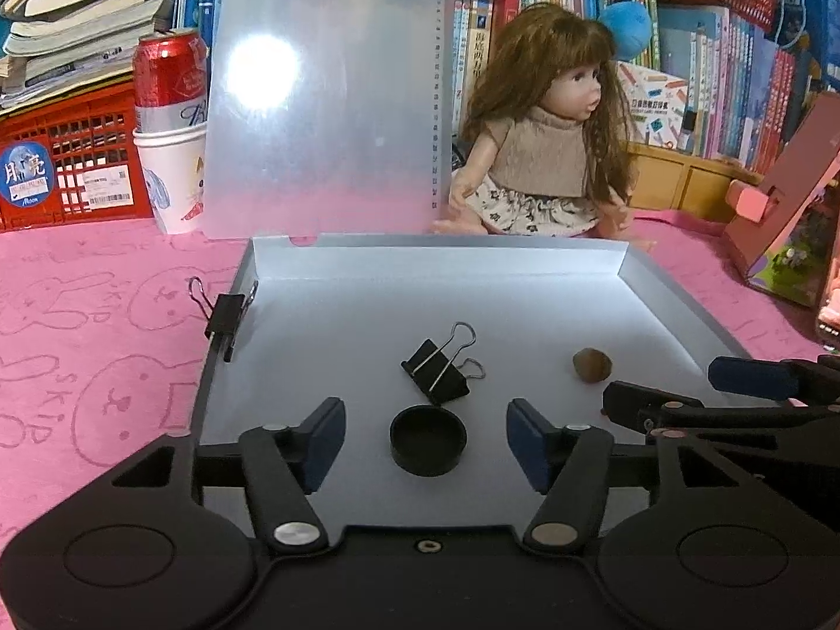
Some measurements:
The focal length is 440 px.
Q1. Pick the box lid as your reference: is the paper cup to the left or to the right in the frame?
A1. left

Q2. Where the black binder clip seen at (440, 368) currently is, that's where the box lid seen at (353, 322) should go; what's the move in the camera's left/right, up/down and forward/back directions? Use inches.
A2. right 2.0 inches, down 0.8 inches, back 1.6 inches

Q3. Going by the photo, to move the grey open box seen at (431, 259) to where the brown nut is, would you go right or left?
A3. right

